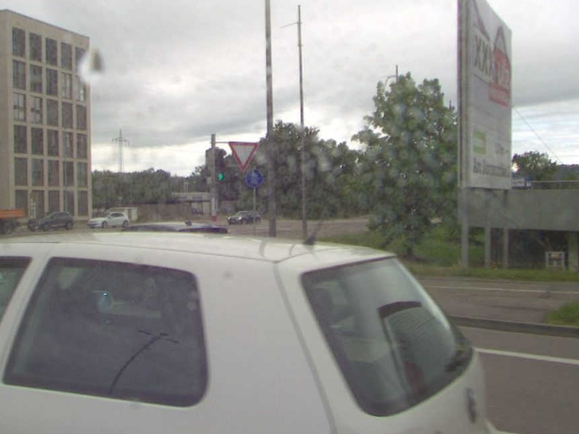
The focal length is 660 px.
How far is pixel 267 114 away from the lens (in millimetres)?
18518

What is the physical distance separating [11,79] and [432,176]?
5531 cm

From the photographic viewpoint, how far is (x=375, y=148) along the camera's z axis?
30421 mm

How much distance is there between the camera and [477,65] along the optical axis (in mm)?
14997

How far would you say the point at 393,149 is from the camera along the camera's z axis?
30.4 metres

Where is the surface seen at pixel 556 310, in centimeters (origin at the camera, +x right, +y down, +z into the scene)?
(368, 126, 975)

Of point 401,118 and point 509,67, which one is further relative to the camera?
point 401,118

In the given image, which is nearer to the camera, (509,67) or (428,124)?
(509,67)

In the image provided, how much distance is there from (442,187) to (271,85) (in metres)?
13.8

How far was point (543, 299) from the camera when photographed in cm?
1108

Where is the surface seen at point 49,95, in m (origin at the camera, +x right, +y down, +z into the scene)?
(-28.65, -13.91, 75.48)

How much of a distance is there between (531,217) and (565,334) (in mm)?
14835

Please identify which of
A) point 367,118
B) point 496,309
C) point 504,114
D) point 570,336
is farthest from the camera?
point 367,118

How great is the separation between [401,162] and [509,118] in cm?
1132

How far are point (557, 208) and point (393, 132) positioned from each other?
9.09 metres

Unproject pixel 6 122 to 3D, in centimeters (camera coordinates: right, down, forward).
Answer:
(-3150, -1015, 6980)

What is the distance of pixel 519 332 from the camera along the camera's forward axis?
920cm

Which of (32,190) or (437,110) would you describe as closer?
(437,110)

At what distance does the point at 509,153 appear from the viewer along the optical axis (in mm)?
18465

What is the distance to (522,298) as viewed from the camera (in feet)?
36.8

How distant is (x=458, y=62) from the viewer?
14.6m

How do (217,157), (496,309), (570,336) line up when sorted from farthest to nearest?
(217,157)
(496,309)
(570,336)

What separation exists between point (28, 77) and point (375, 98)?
175 feet
